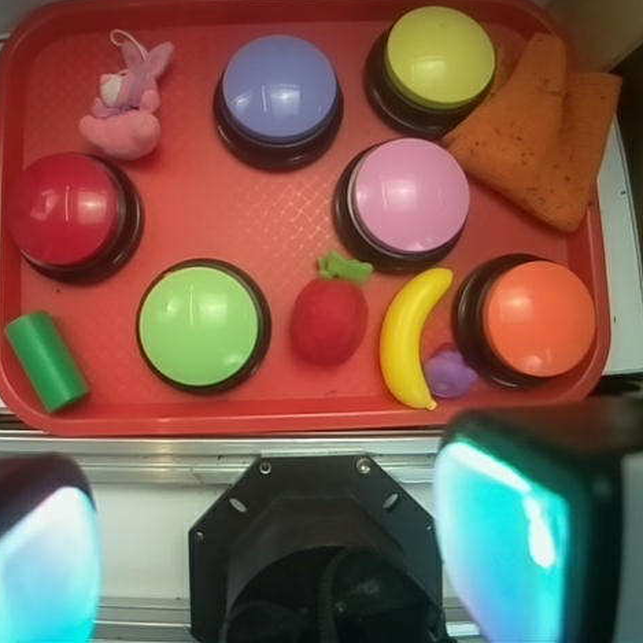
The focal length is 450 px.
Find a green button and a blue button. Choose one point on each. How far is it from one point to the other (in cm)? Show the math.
Green button: pixel (200, 325), depth ≈ 27.2 cm
Blue button: pixel (281, 95), depth ≈ 27.5 cm
Difference across the image ≈ 15.0 cm
Depth difference = 27.5 - 27.2 = 0.3 cm
Distance = sqrt(difference across the image^2 + depth difference^2) = sqrt(15.0^2 + 0.3^2) = 15.0 cm
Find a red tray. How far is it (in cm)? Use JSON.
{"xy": [266, 411], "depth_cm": 29.2}
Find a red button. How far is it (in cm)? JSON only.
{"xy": [73, 215], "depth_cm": 27.6}
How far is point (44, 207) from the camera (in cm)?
27.5
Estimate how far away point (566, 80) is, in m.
0.310
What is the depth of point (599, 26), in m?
0.289
